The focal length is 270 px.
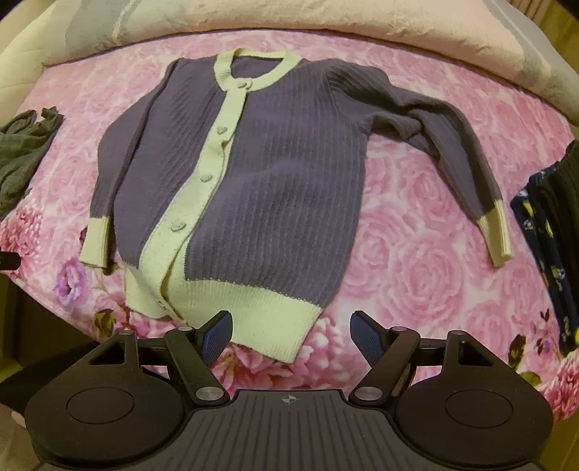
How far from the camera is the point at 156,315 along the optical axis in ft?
1.151

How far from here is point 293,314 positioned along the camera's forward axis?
332 millimetres

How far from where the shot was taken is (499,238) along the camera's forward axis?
1.029 feet

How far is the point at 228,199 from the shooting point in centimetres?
37.2

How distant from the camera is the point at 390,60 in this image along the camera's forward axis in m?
0.486

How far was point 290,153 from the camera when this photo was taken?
393 mm

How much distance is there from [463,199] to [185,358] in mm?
435

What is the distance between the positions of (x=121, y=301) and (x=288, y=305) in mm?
277

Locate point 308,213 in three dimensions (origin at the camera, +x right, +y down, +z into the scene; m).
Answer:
(0.032, -0.047, 0.370)

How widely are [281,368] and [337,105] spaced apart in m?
0.418

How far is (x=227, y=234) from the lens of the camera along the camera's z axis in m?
0.350

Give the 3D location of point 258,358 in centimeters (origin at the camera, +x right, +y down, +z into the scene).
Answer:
(-3.6, 14.6, 33.4)

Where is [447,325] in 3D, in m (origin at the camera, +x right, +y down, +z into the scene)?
(0.230, 0.109, 0.320)

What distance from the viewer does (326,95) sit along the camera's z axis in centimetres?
40.8

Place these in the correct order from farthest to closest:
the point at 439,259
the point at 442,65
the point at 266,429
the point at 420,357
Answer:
the point at 442,65, the point at 439,259, the point at 420,357, the point at 266,429

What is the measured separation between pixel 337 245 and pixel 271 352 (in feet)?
0.535

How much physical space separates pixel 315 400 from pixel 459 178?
16.88 inches

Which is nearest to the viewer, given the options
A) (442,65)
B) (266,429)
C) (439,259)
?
(266,429)

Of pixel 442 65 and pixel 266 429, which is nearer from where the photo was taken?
pixel 266 429

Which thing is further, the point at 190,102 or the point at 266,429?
the point at 190,102

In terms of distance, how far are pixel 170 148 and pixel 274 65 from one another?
26.9cm

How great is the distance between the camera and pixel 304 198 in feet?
1.230

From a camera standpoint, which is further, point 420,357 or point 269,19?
point 269,19
